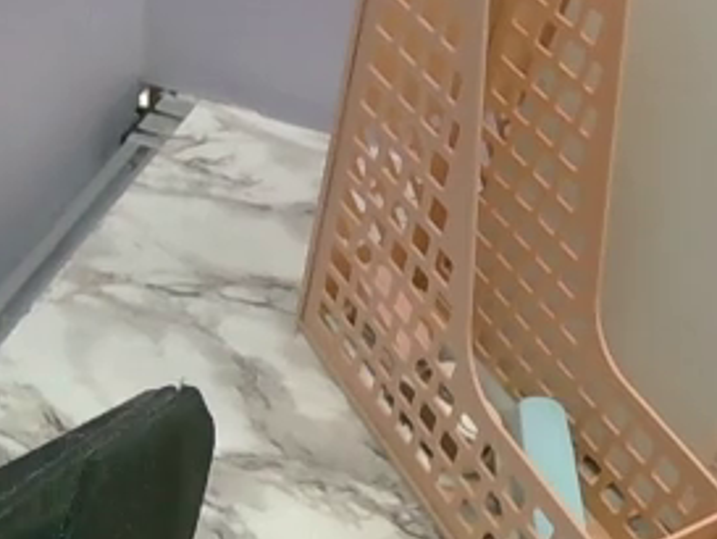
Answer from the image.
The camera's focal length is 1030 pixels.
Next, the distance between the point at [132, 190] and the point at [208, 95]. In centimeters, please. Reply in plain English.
Roughly 14.5 centimeters in a straight line.

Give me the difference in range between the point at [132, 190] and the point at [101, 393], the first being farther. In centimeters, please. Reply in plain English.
My estimate is 13.7 centimeters.

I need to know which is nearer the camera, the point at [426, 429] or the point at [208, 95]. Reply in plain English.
The point at [426, 429], it seems.

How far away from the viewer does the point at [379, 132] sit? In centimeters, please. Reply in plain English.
It's roughly 50.6 centimeters from the lens.

